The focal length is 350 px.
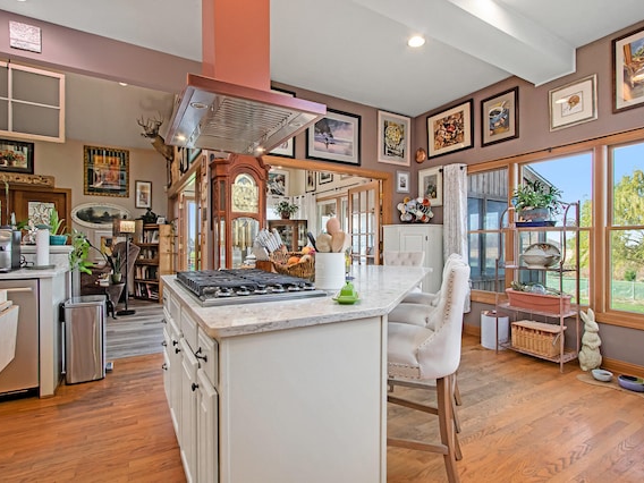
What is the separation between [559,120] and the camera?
3.38 metres

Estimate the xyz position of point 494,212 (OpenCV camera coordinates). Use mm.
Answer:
(2150, -359, 4223)

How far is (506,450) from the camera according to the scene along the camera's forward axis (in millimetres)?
1865

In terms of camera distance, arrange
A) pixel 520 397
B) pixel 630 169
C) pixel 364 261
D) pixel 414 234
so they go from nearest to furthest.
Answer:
pixel 520 397
pixel 630 169
pixel 414 234
pixel 364 261

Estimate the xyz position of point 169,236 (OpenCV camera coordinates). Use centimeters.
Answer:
(-285, -10, 662)

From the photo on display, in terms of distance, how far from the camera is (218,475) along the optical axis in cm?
107

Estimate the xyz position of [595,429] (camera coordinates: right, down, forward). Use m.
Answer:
(1.69, 1.16, 2.07)

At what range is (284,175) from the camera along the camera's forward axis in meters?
7.85

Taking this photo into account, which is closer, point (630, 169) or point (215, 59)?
point (215, 59)

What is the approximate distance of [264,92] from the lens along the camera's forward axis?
1716mm

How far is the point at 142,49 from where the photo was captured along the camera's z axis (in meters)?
3.32

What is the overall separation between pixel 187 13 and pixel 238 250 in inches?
87.9

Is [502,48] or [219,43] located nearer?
[219,43]

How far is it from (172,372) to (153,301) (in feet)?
18.5

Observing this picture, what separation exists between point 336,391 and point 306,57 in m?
3.24

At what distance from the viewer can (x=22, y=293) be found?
2.52 m

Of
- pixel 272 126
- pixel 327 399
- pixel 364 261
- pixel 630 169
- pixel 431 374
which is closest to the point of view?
pixel 327 399

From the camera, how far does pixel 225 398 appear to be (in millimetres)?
1028

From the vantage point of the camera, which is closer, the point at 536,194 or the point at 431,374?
the point at 431,374

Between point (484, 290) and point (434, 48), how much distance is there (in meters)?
2.87

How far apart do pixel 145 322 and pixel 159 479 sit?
3779 mm

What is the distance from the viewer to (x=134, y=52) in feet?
10.8

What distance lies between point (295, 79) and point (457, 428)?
3658mm
